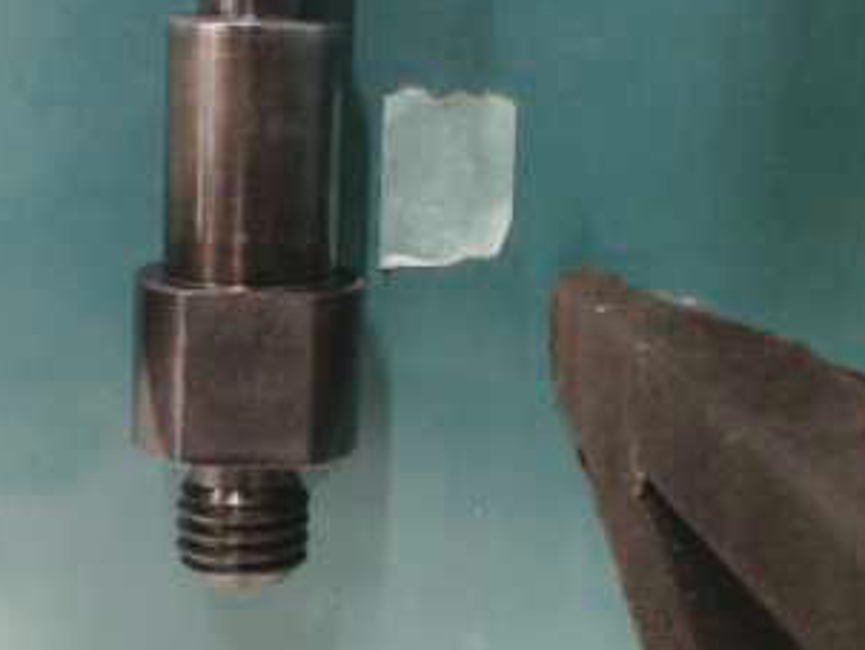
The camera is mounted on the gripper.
From the image, the width of the tape scrap at (448,173) is estimated at 12 mm.
The distance from the tape scrap at (448,173) to the shaft at (253,304) is 25 mm.
